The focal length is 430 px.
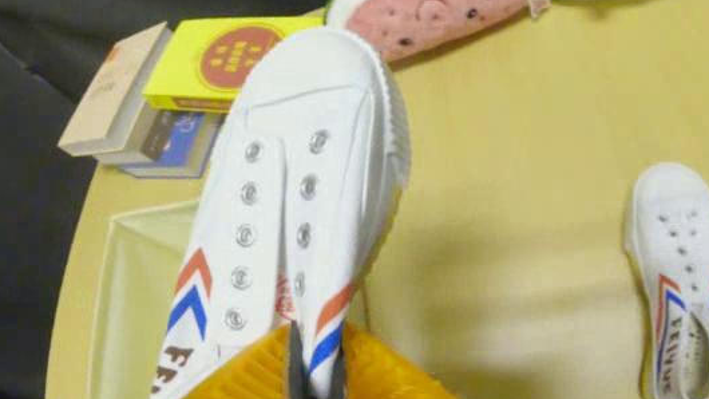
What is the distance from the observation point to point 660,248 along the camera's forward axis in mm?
280

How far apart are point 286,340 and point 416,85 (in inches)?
18.16

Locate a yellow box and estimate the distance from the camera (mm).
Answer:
(218, 62), 565 mm

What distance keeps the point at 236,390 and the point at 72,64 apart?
1.07 meters

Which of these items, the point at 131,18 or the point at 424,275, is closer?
the point at 424,275

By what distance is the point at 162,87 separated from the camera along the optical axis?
558mm

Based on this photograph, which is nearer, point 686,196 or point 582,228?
point 686,196

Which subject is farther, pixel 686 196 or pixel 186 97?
pixel 186 97

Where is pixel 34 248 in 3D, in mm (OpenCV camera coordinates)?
(-787, 178, 854)

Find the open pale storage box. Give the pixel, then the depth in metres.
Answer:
(123, 300), 0.353 metres

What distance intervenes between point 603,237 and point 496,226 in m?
0.11

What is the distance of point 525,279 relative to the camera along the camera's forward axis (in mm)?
362

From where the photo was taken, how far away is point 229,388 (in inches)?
4.08

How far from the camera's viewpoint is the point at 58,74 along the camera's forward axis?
2.833 ft

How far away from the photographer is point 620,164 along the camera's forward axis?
1.194ft

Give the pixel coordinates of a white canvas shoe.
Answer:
(297, 193)

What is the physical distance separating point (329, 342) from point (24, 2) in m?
1.06

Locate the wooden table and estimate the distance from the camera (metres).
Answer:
[559, 180], 0.389 metres

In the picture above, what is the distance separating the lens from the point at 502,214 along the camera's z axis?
402 mm

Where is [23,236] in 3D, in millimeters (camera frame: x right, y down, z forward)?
(-803, 144, 830)

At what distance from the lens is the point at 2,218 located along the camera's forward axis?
77.9cm
